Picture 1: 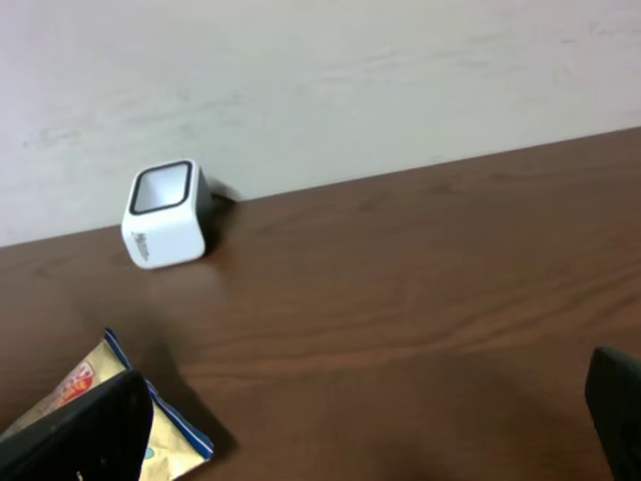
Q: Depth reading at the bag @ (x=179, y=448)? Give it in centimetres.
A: 27.3
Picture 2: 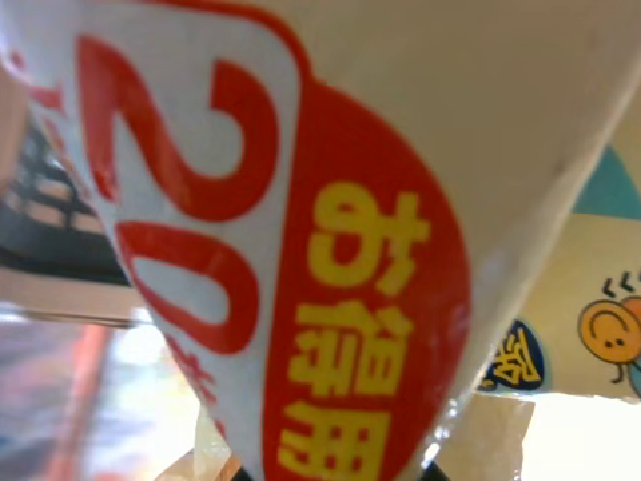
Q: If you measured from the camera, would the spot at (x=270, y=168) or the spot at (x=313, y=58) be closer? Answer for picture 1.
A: spot at (x=313, y=58)
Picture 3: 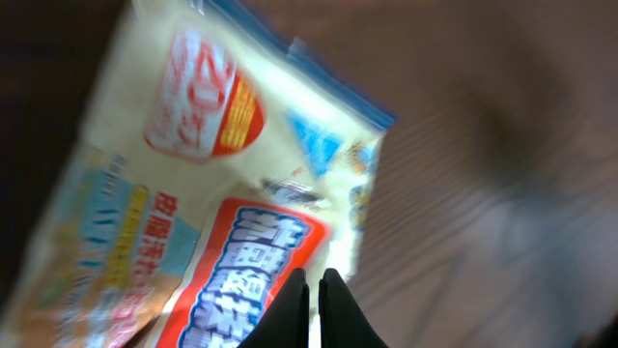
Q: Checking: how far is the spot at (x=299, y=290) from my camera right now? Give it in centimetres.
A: 7.9
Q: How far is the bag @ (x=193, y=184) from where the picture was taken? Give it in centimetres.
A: 13.0
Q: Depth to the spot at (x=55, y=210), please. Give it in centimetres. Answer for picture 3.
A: 10.9
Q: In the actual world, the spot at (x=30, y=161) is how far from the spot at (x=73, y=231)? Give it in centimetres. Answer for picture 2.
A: 6.2
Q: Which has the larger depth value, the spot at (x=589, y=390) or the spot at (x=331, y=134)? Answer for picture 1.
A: spot at (x=331, y=134)
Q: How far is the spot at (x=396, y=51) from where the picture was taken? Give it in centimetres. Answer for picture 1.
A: 50.1
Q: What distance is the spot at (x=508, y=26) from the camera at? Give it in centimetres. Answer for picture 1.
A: 47.6
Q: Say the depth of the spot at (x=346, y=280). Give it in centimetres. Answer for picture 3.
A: 17.6
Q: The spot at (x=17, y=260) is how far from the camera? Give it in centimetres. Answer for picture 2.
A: 34.1
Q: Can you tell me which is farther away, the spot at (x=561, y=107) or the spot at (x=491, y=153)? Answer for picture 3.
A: spot at (x=561, y=107)
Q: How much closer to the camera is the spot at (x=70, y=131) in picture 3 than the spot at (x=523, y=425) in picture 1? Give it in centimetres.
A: 13.3
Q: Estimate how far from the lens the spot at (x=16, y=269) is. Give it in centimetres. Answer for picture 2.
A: 34.4
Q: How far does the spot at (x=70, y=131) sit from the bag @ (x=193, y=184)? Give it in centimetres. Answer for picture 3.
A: 4.7
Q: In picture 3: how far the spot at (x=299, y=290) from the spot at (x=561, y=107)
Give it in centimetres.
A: 33.6
